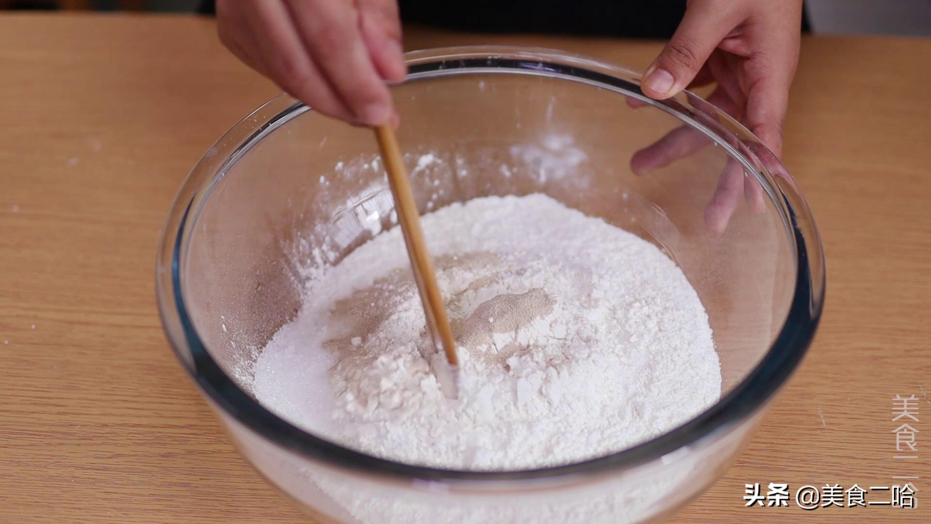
Taking the mound of flour at pixel x=514, y=332 as the reference, the spot at x=38, y=160 is farther away by 16.5 cm.
Looking through the camera, the spot at x=709, y=133 is about 53.0 cm away.
Relative to the camera, the wooden chopstick at pixel x=417, y=249 sits at a depth of 43.9 cm.
The spot at x=763, y=238 sits 49.8 cm from the camera.
The spot at x=46, y=377 is at a depth of 52.7 cm.
